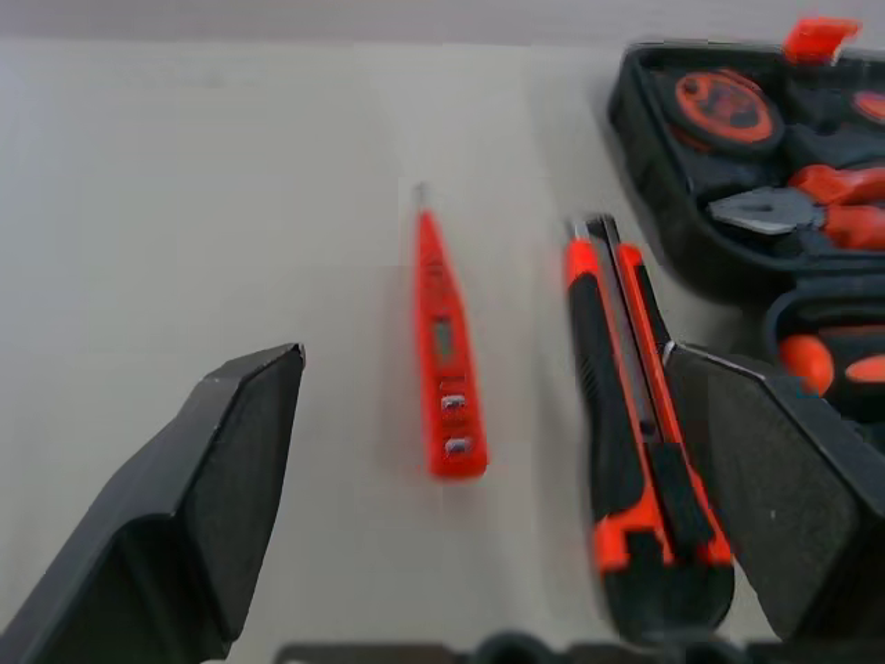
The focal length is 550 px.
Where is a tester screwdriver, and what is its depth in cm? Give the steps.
Pixel: (445, 363)
Edges: (417, 337), (466, 330)
Span in the image = √((466 - 417)² + (337 - 330)²) = 49 px
True span ≈ 1.5 cm
Depth = focal length · true span / span in the image = 550 · 1.5 / 49 = 16.8 cm
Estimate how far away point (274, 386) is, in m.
0.087
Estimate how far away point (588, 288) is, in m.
0.180
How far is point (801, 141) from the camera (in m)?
0.231
